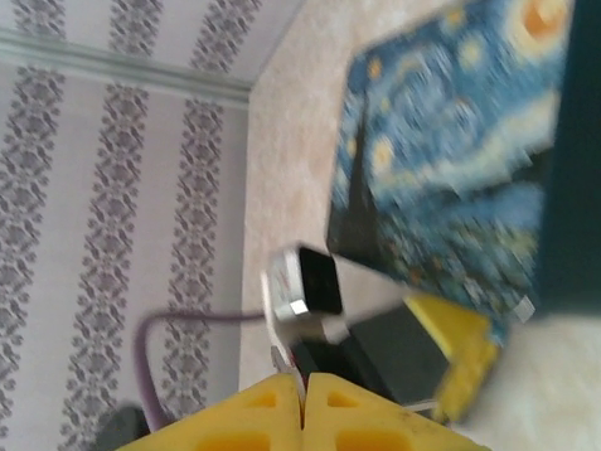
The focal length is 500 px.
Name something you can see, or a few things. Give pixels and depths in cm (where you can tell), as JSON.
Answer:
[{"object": "key", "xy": [284, 363]}, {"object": "box", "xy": [478, 159], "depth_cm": 19.7}]

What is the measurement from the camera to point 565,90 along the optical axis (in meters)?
0.163

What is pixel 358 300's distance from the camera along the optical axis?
1.396ft

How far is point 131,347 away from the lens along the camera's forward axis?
751 millimetres

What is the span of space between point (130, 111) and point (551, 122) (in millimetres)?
786

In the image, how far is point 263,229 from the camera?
0.702 meters

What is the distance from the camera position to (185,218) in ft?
2.728

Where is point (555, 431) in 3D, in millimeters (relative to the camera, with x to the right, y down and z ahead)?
(121, 98, 235)

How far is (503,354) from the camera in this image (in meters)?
0.271

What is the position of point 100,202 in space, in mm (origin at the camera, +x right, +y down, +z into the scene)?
(-318, -37, 785)

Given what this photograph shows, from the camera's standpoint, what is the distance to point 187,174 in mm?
851

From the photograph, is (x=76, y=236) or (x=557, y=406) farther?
(x=76, y=236)

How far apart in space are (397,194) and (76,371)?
2.096 feet

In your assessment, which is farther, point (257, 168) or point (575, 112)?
point (257, 168)

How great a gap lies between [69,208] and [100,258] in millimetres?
92

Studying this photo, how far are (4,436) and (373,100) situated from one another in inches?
26.97

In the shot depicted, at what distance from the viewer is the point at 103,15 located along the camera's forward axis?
733mm
